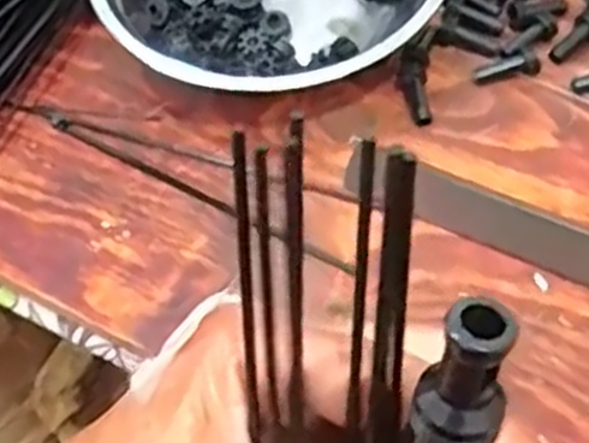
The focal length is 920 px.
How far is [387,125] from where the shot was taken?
55.2 centimetres

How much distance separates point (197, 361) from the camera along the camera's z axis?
0.764ft

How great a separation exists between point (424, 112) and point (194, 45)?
151 mm

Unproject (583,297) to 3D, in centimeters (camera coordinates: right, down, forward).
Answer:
(14.7, 3.8, 47.2)

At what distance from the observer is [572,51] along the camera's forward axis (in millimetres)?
562

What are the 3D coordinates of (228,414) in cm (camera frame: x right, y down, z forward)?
(-1.6, 4.6, 22.5)

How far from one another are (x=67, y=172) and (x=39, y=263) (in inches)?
2.28

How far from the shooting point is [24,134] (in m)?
0.57

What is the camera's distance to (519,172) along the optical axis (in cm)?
51.7

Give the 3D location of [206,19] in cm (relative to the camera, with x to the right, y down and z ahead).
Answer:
(-5.7, -12.9, 58.5)

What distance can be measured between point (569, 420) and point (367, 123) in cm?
20.8

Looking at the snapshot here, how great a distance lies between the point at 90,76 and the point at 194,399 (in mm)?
404

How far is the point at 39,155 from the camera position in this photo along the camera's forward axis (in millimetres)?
566

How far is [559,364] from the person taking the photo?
454 mm

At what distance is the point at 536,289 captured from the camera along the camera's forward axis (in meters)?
0.48

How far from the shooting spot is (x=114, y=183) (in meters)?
0.55
